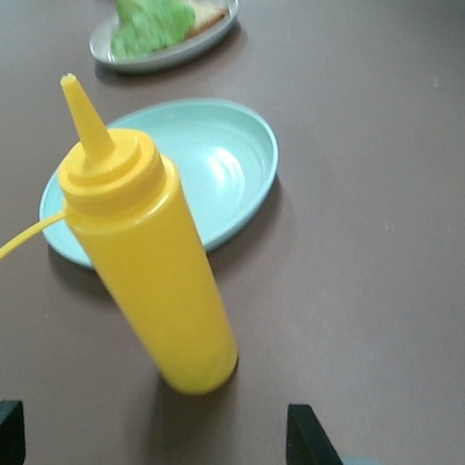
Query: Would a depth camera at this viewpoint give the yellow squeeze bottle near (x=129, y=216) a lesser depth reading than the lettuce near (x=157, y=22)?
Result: yes
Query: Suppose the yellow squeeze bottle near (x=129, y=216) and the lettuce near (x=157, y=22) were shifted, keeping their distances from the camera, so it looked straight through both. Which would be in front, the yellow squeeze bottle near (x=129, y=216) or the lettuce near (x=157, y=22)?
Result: the yellow squeeze bottle
